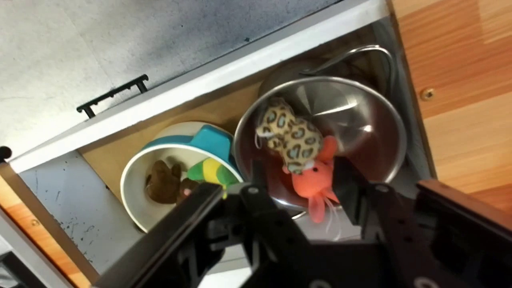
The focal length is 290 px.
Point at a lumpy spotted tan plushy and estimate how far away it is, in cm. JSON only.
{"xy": [294, 137], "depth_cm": 25.0}
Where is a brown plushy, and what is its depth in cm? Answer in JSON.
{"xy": [162, 180], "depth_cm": 29.9}
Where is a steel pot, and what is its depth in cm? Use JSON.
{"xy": [351, 112], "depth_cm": 26.5}
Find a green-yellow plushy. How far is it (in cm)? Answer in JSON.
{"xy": [209, 171], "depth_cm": 28.8}
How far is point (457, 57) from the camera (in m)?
0.158
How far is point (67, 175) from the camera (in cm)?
31.0
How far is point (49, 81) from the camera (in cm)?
86.0
